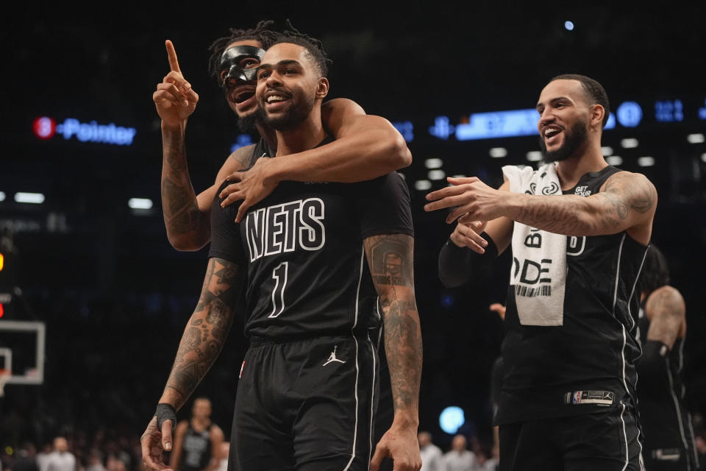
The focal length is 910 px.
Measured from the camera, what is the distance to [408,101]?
2186 cm

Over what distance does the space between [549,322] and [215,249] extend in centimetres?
132

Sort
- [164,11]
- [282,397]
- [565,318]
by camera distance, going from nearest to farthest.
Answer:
[282,397] < [565,318] < [164,11]

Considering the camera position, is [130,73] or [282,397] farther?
[130,73]

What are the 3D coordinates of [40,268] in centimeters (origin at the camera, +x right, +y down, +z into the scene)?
(-885, 93, 2583)

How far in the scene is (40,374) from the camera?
36.7 feet

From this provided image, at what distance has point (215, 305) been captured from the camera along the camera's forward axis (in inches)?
135

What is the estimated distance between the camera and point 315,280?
3043 millimetres

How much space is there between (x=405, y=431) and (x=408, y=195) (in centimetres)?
87

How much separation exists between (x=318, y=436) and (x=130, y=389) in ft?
60.8

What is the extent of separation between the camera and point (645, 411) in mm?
5328

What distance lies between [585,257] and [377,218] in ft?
3.25

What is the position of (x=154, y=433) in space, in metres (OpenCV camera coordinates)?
(-0.69, 0.69, 3.17)

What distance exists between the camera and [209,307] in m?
3.42

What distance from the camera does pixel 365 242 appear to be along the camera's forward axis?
307 centimetres

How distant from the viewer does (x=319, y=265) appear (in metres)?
3.06

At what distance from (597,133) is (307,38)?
4.28 feet

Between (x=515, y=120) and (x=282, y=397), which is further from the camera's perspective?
(x=515, y=120)

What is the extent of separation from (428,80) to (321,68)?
19.0 metres

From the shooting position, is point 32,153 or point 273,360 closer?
point 273,360

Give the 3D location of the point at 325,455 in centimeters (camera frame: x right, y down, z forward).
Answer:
(-8, 67, 279)

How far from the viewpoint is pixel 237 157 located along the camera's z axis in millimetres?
3857

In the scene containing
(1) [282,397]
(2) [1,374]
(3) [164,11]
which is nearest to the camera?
(1) [282,397]
